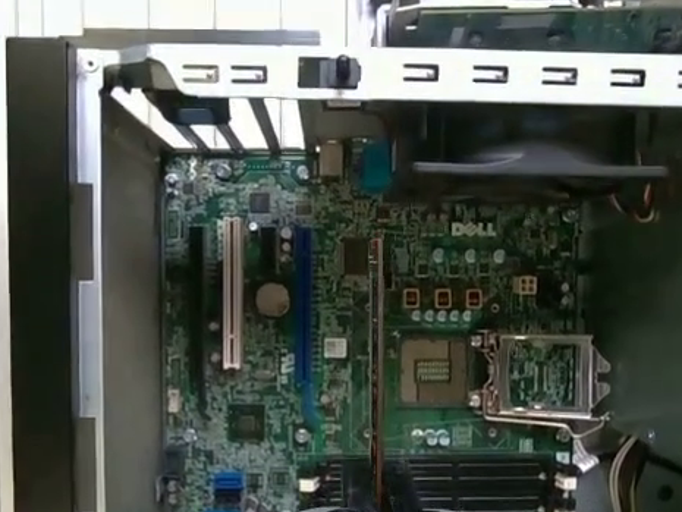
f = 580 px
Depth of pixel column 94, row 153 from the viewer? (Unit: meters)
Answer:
0.19 m.
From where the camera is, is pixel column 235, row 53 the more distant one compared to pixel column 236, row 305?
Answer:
No.
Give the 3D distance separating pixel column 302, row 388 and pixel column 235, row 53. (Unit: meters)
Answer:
0.21 m.
